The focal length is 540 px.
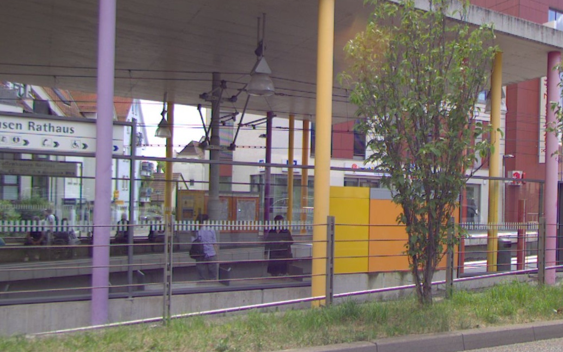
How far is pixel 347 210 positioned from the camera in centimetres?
992

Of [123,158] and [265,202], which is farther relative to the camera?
[265,202]

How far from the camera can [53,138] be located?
803 centimetres

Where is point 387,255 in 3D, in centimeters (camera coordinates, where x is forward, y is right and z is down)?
(1026, 208, 149)

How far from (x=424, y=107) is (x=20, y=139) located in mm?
5605

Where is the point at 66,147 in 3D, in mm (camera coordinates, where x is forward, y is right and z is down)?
(8143, -3087, -392)

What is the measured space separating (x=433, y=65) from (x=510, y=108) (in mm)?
30422

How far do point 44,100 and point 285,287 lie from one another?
108 ft

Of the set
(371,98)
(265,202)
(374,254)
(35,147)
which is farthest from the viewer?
(265,202)

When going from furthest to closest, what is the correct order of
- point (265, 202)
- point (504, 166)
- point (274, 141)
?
point (504, 166) → point (274, 141) → point (265, 202)

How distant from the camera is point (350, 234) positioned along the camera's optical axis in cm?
994

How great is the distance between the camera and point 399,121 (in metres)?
6.72

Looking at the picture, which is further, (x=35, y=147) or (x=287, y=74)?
(x=287, y=74)

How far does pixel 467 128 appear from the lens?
586 cm

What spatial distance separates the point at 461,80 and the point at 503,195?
30.4 m

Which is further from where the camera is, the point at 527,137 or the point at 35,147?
the point at 527,137

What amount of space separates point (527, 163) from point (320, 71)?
29.1 m

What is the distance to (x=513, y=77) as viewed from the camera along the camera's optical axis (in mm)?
14214

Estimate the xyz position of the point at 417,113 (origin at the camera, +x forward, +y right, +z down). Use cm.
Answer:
(609, 157, -69)

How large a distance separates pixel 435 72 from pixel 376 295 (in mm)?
5522

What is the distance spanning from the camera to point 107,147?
8.32m

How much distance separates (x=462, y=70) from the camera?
566cm

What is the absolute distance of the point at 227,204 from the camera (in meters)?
21.3
